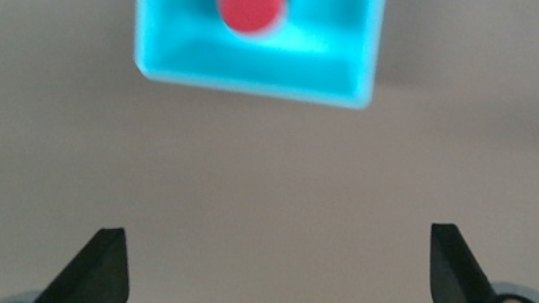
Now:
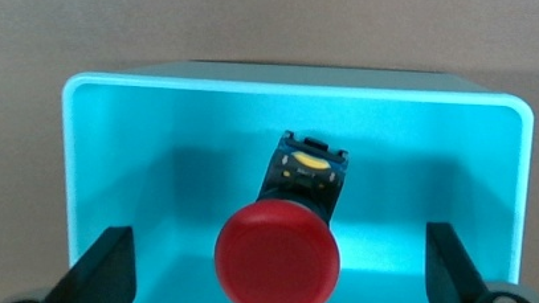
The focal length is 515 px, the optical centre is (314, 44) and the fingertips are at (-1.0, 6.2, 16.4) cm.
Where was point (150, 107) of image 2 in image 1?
out of view
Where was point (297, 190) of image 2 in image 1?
out of view
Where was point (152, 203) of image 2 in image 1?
out of view
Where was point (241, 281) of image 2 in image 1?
[231, 11]
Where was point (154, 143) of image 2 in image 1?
out of view
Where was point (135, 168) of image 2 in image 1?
out of view
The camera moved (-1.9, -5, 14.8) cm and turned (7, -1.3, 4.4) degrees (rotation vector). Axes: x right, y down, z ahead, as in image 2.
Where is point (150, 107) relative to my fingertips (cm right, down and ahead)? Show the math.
In image 1: out of view, so can't triangulate
Depth by eye ~ 20.9 cm
Right of the camera = (x - centre x) * depth / focal length = (150 - 314) * 20.9 / 515 = -6.7 cm
Down from the camera = (y - centre y) * depth / focal length = (107 - 44) * 20.9 / 515 = 2.6 cm
From the fingertips = (right, down, depth) - fingertips = (-6.7, 2.6, 20.9) - (-1.0, 6.2, 16.4) = (-5.7, -3.6, 4.5) cm
Is that point where the fingertips would close? no
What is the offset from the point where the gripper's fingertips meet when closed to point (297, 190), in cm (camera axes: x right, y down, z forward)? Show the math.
In image 1: out of view, so can't triangulate
Depth by eye ~ 16.9 cm
Right of the camera = (x - centre x) * depth / focal length = (297 - 314) * 16.9 / 515 = -0.6 cm
Down from the camera = (y - centre y) * depth / focal length = (190 - 44) * 16.9 / 515 = 4.8 cm
From the fingertips = (right, down, depth) - fingertips = (-0.6, 4.8, 16.9) - (-1.0, 6.2, 16.4) = (0.4, -1.4, 0.5) cm
Is that point where the fingertips would close? maybe
